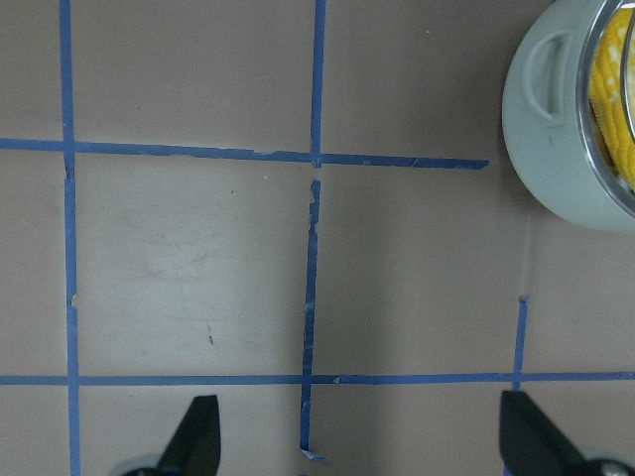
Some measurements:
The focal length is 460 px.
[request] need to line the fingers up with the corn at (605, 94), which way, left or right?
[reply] Right
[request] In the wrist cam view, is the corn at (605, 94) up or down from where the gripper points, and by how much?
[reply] Up: 15.7 cm
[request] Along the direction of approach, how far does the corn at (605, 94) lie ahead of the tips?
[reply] 26.7 cm
